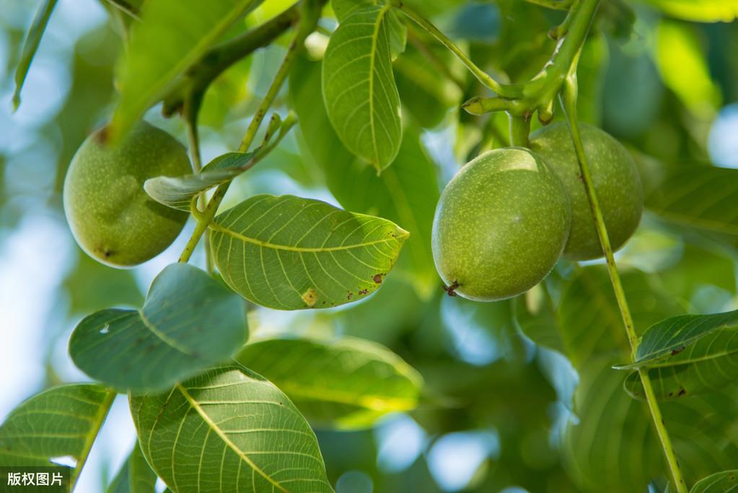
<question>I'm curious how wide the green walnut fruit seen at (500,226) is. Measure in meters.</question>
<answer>Approx. 0.039 meters.</answer>
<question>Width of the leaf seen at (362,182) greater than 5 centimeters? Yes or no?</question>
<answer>No.</answer>
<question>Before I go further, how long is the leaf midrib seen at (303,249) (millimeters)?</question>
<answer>Approx. 59 millimeters.</answer>
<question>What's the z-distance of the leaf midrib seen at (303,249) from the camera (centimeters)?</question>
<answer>Approx. 35.9 centimeters.</answer>
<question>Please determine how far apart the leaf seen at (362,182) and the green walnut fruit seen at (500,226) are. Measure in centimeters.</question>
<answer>Approx. 12.6 centimeters.</answer>
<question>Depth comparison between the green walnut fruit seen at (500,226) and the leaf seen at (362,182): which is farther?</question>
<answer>The leaf.</answer>
